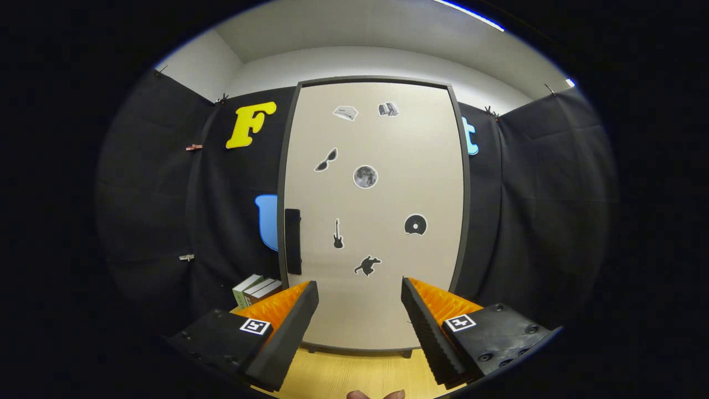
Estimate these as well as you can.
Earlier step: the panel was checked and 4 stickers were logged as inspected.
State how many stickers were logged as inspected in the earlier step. 4 stickers were logged as inspected.
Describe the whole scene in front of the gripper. A pale, dark-framed panel decorated with stickers stands in front of black curtains, above a light wooden surface. Colourful letters hang on the curtains, and a few books sit at the lower left. The gripper's two jaws, with orange parts and square markers, reach in from the bottom.
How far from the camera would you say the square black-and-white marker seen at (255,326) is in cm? About 6.0 centimeters.
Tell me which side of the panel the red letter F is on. The letter F is yellow, not red, and it is to the left of the panel.
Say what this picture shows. It shows a fisheye view of a gripper facing a pale panel with stickers such as a moon, a guitar and sunglasses, with black curtains around it.
